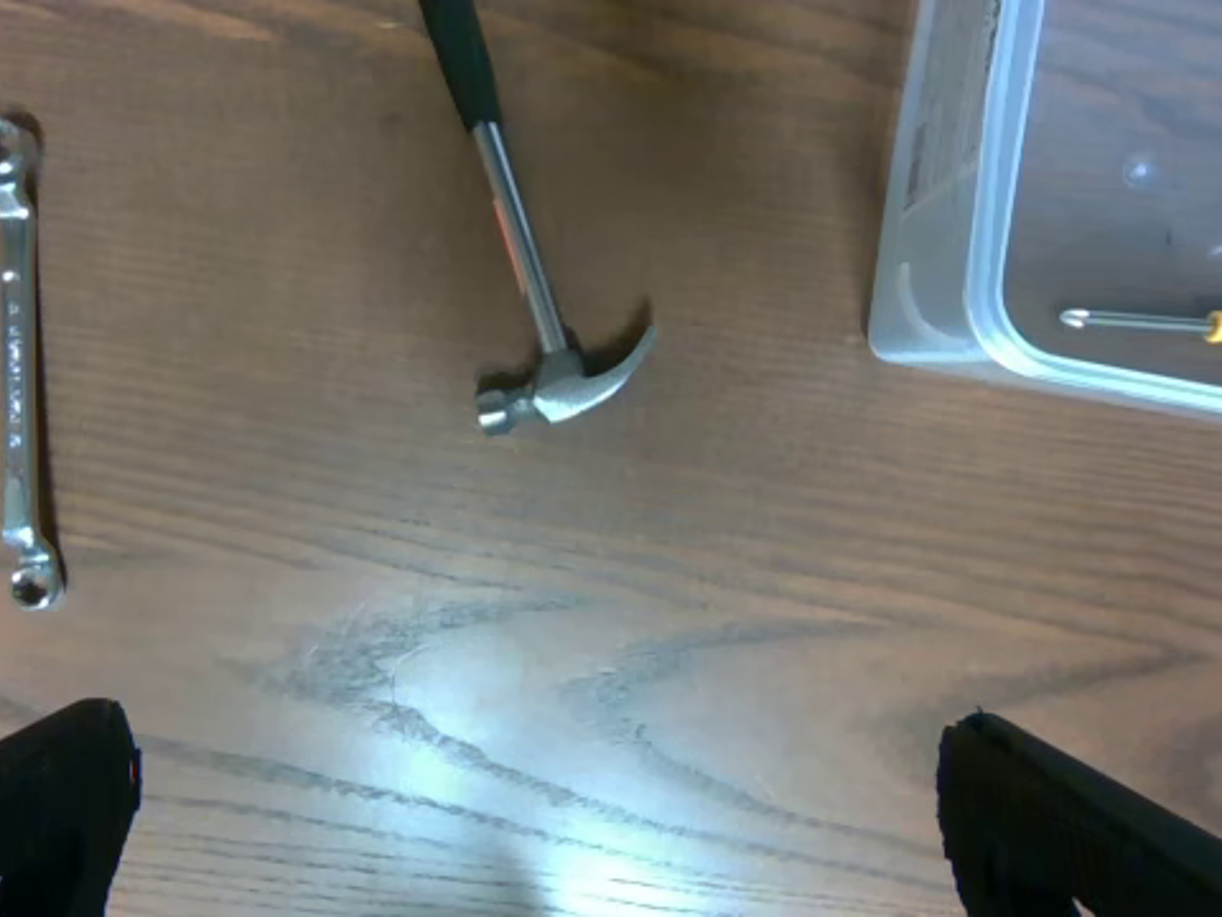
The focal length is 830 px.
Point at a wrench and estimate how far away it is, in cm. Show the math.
Pixel: (6, 154)
Edges: (2, 117), (28, 611)
Apparent size = √((28 − 2)² + (611 − 117)²) = 495 px
Actual size ≈ 16.9 cm
Depth = focal length × actual size / apparent size = 830 × 16.9 / 495 = 28.3 cm
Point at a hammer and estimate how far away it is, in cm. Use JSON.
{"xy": [566, 393], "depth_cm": 27.5}
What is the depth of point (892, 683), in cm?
29.0
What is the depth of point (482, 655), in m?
0.29
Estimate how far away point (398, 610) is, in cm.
28.9
